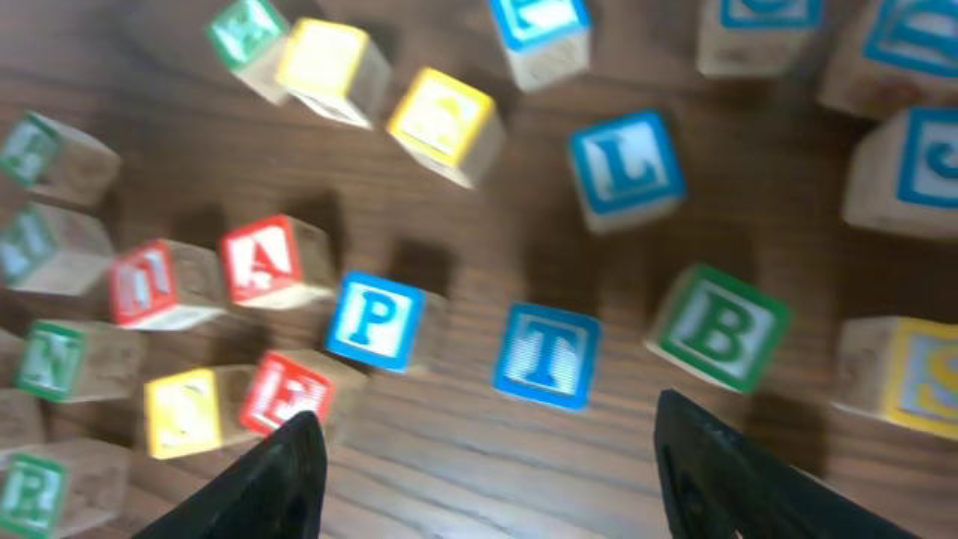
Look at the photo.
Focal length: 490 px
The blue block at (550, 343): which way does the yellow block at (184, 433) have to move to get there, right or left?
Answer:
Right
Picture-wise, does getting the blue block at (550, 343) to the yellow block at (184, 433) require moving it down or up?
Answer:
Down
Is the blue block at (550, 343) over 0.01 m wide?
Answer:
Yes
